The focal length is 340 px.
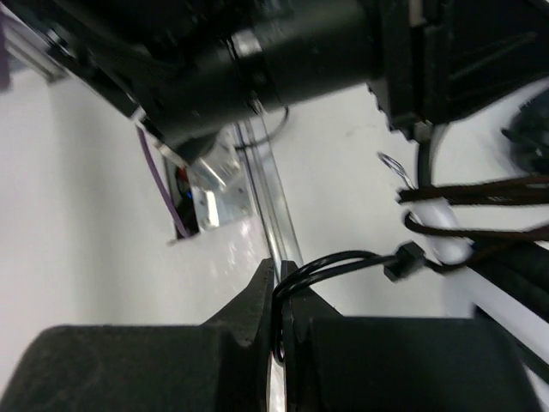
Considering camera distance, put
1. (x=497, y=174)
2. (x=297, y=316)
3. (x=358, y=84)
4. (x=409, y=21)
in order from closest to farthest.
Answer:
(x=297, y=316)
(x=409, y=21)
(x=358, y=84)
(x=497, y=174)

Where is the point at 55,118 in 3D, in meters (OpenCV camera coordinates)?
(-0.391, -0.157, 0.585)

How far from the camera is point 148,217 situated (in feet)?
1.672

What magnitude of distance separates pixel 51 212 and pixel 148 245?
0.616ft

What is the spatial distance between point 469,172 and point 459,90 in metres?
0.347

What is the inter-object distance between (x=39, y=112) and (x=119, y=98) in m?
0.555

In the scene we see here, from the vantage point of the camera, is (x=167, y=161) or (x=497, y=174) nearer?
(x=497, y=174)

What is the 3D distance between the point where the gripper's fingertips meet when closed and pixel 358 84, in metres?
0.087

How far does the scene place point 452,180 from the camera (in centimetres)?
45.0

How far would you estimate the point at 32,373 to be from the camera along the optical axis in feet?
0.103

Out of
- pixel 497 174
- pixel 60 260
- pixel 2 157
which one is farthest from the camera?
pixel 2 157

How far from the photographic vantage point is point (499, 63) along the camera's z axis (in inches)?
5.83

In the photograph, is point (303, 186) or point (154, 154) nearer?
point (303, 186)

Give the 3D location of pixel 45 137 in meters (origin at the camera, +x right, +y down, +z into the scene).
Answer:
(-0.404, -0.122, 0.579)

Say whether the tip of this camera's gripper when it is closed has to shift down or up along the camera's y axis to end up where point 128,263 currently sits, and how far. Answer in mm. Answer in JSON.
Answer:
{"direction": "down", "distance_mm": 58}

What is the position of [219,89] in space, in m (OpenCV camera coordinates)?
(-0.025, -0.050, 0.143)

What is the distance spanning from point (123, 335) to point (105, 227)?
0.548m

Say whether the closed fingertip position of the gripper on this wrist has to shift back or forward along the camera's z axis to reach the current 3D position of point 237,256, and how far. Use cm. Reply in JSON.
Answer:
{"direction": "forward", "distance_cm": 32.2}

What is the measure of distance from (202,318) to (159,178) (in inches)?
8.59

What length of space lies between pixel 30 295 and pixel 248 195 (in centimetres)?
37.3

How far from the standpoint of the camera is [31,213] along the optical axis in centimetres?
54.8

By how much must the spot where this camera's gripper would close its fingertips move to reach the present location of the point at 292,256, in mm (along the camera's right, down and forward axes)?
(21, 42, 312)

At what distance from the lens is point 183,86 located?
5.61 inches

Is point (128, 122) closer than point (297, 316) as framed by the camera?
No

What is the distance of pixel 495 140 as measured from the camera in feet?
1.484

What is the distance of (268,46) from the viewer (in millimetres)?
133

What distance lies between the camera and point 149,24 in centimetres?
12.1
